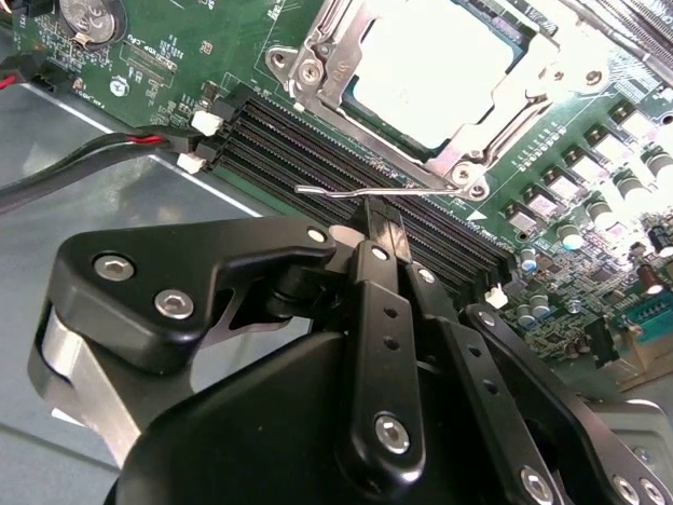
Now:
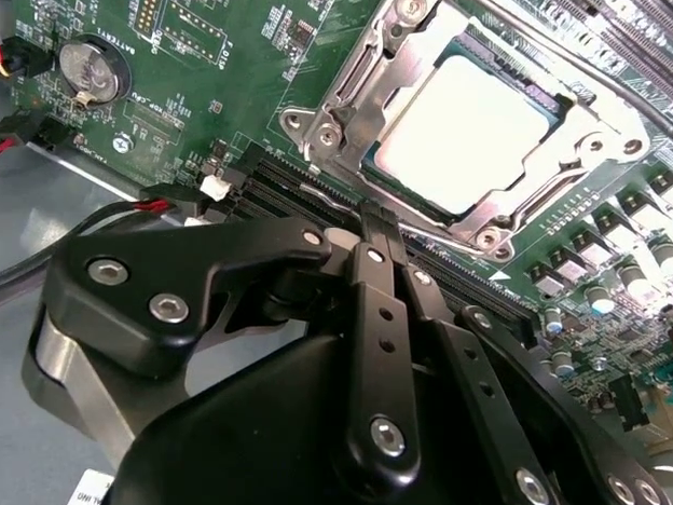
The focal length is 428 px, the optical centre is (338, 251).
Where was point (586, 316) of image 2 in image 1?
[559, 256]
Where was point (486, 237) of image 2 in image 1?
[461, 173]
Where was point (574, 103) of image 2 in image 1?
[536, 32]
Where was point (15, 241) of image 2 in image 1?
[17, 168]
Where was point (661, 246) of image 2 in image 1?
[626, 180]
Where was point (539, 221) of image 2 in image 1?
[511, 157]
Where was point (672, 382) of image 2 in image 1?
[642, 321]
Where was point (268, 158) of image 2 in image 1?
[255, 97]
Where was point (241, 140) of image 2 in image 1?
[230, 81]
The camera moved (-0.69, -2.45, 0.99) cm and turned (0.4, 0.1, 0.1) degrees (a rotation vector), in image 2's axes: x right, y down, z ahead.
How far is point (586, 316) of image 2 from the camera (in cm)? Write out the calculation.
Match in image 1: (559, 256)
Lens distortion: small
With the camera's turn undone = (559, 256) rotated by (-0.4, -0.1, -0.1) degrees = (558, 259)
Disparity in y = 259 - 316 = -57 px
Pixels from centre = 259 - 251 = 8 px
Depth = (focal length × move down - pixels from centre × move ahead) / disparity = (428 × (-2.45) - 8 × 0.99) / (-57) = (-1048.6 - 7.92) / (-57) = -1056.52 / (-57) = 18.5 cm
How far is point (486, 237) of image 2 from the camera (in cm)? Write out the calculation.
Match in image 1: (461, 173)
Lens distortion: small
With the camera's turn undone = (461, 173) rotated by (-0.4, -0.1, -0.1) degrees = (460, 176)
Disparity in y = 176 - 237 = -61 px
Pixels from centre = 176 - 251 = -75 px
Depth = (focal length × move down - pixels from centre × move ahead) / disparity = (428 × (-2.45) - (-75) × 0.99) / (-61) = (-1048.6 - (-74.25)) / (-61) = -974.35 / (-61) = 16.0 cm
